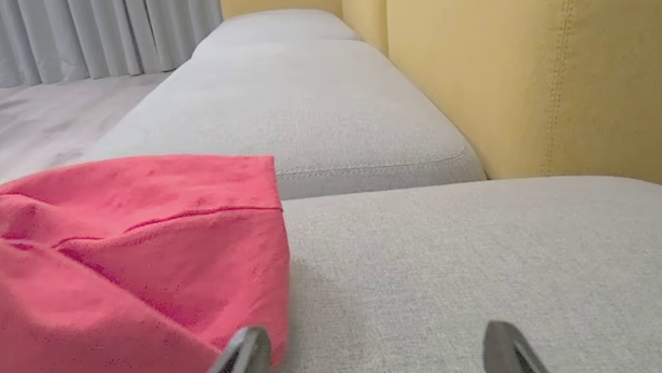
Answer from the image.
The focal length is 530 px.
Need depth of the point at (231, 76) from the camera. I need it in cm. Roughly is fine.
109
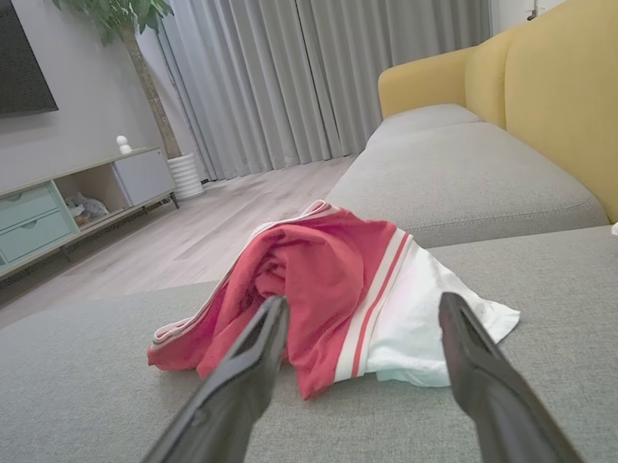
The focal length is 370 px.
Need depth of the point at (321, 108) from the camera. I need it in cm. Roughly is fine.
373
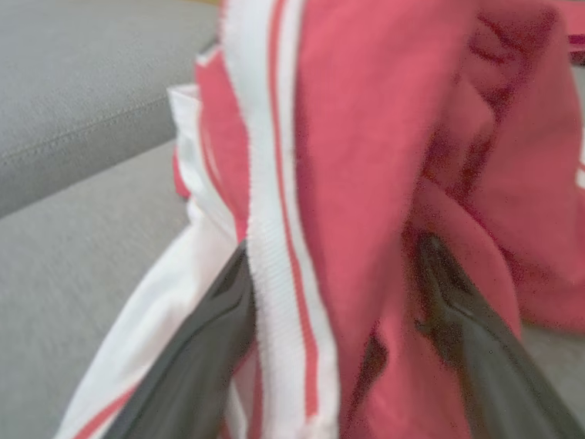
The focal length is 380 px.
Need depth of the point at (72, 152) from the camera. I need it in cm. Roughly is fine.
40
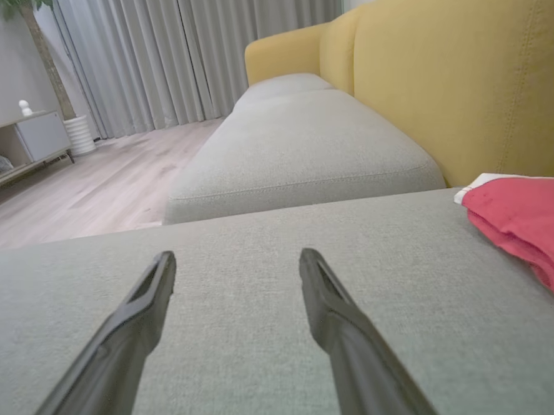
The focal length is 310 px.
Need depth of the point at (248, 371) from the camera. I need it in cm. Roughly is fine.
18
